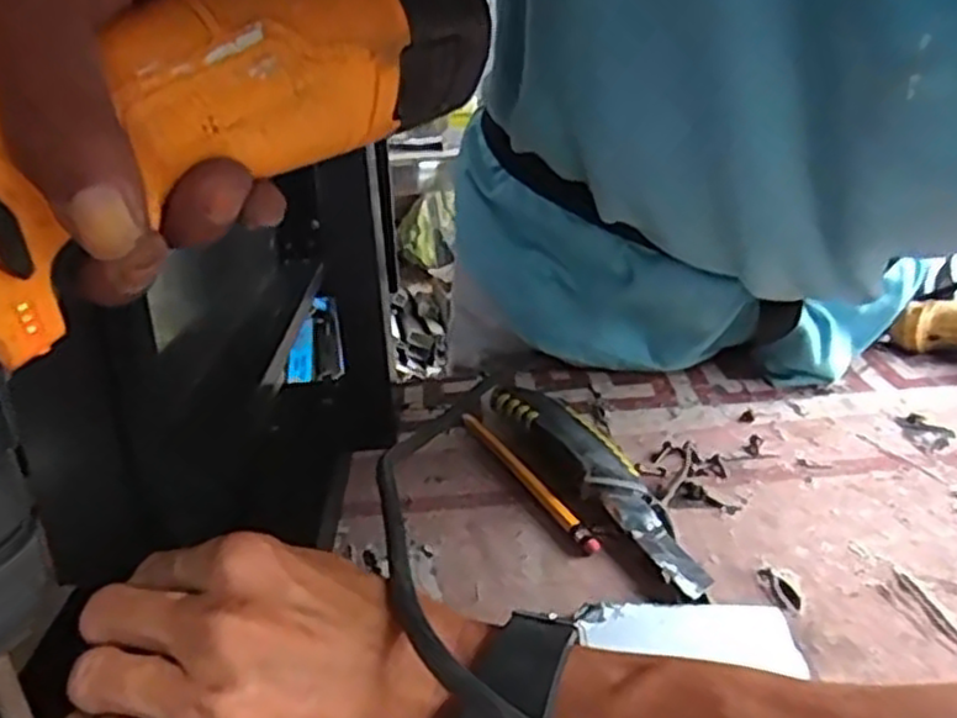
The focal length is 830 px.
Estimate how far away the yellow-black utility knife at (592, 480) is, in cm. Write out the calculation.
Edges: (497, 388), (709, 599)
True size across the view ~ 15.1 cm
Size in pixels = sqrt((709 - 497)**2 + (599 - 388)**2) = 299 px
Depth = focal length * true size / size in pixels = 830 * 15.1 / 299 = 41.9 cm
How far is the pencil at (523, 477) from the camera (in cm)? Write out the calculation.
Edges: (464, 415), (597, 552)
True size across the view ~ 9.9 cm
Size in pixels = sqrt((597 - 464)**2 + (552 - 415)**2) = 191 px
Depth = focal length * true size / size in pixels = 830 * 9.9 / 191 = 43.0 cm
